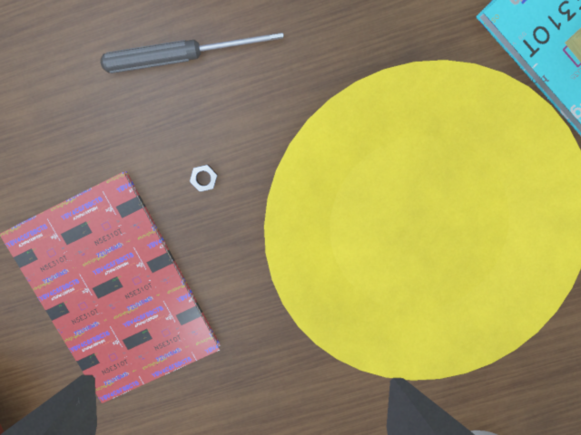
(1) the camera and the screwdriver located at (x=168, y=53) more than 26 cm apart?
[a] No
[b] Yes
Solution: b
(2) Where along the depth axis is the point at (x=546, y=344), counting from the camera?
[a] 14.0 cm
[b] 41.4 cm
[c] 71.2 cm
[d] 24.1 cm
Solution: b
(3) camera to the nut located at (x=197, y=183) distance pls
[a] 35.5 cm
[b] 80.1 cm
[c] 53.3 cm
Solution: a
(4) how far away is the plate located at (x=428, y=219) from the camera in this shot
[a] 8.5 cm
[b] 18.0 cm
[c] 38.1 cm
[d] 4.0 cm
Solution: c
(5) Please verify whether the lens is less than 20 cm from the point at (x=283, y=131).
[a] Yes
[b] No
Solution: b
